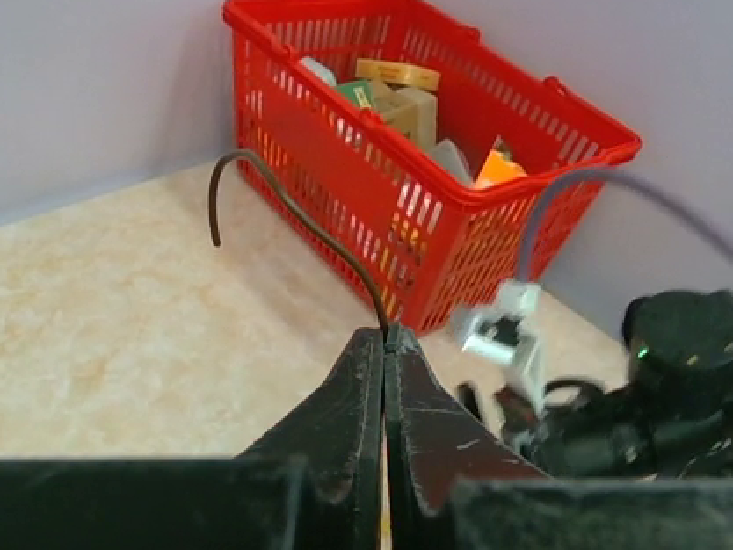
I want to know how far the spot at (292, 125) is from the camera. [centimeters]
around 80.5 cm
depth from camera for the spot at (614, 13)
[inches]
around 30.8 in
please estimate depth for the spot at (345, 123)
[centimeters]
around 71.5 cm
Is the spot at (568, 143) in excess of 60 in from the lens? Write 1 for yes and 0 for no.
0
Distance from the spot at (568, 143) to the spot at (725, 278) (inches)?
around 9.7 in
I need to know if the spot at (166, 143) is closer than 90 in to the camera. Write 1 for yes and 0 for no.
1
